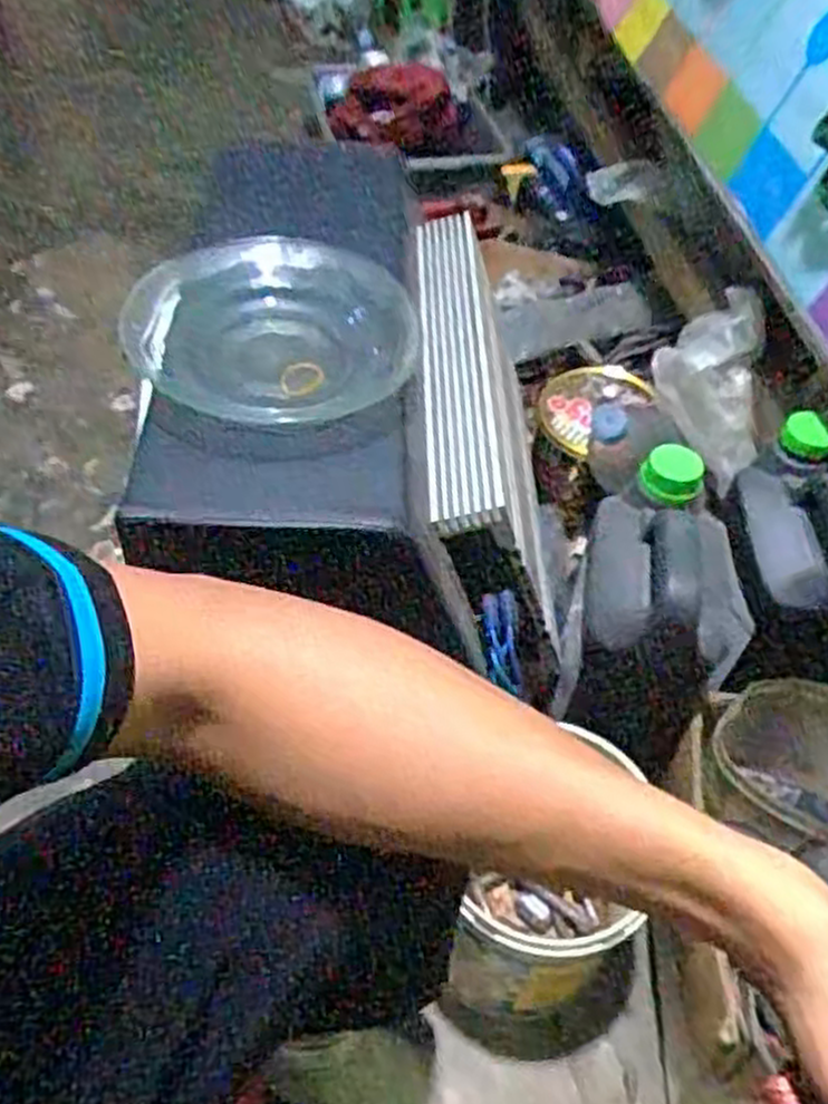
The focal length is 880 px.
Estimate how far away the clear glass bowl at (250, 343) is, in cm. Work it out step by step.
Edges: (119, 331), (418, 331)
True size ~ 22.6 cm
Size in pixels = 418 - 119 = 299 px
Depth = focal length * true size / size in pixels = 880 * 22.6 / 299 = 66.5 cm
